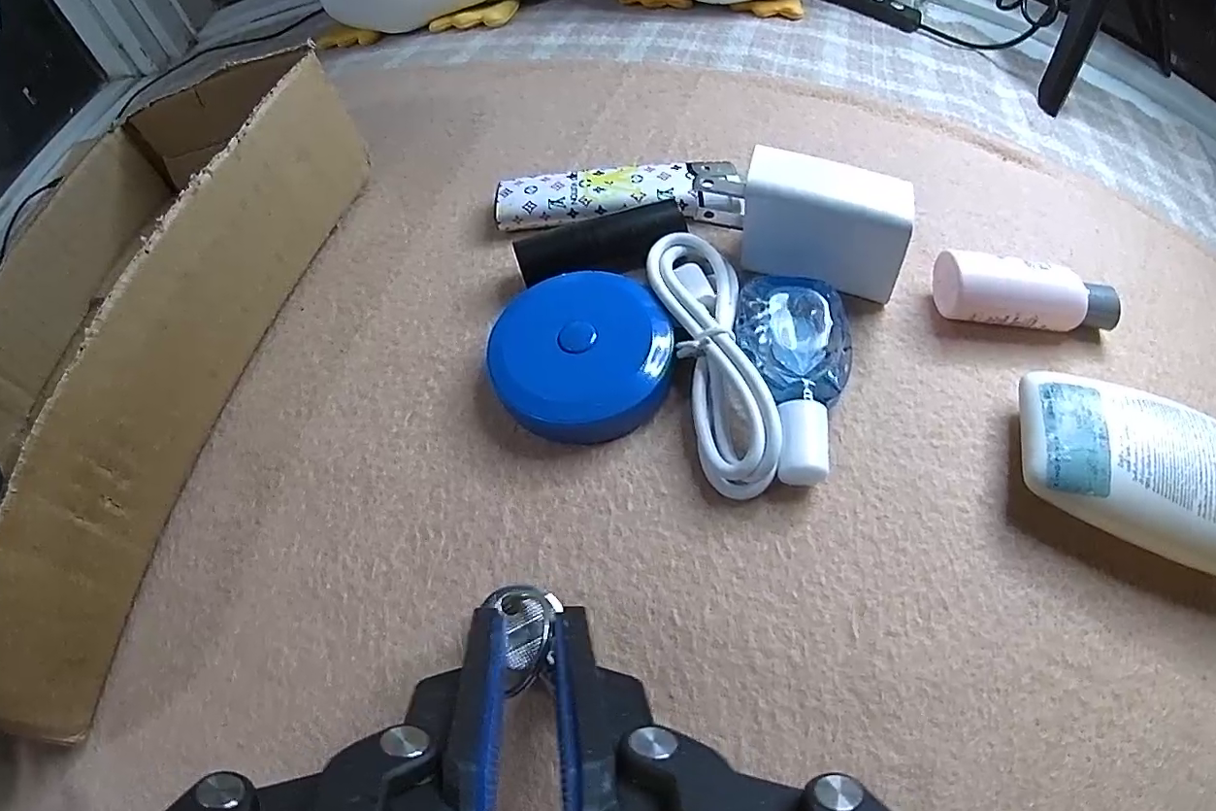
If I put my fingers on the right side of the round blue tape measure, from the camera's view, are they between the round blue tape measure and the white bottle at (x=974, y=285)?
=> yes
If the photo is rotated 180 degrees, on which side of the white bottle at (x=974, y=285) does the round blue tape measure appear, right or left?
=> right
